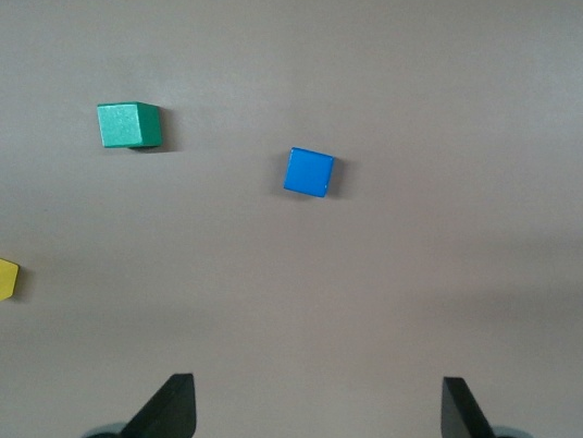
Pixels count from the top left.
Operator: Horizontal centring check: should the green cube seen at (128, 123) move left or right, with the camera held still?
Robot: Right.
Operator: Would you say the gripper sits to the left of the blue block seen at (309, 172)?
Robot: No.
